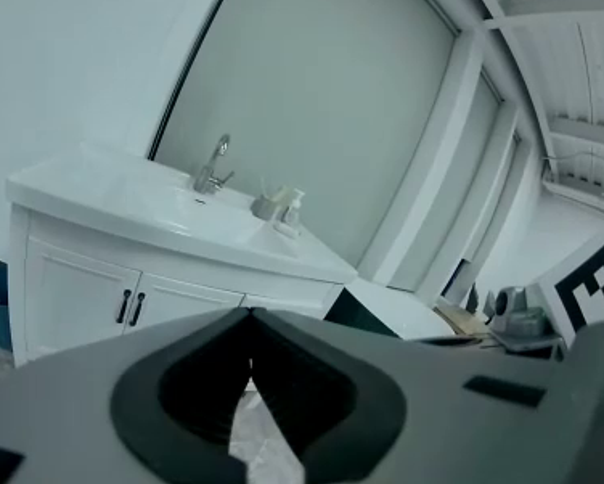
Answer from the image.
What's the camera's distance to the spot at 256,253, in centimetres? around 61.2 cm
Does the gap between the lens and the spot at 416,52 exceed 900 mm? yes
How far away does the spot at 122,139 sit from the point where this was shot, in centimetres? around 68.6 cm
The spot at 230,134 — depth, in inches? around 39.5 in
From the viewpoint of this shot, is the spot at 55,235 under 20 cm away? no
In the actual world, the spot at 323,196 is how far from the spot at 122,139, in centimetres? around 108.6 cm
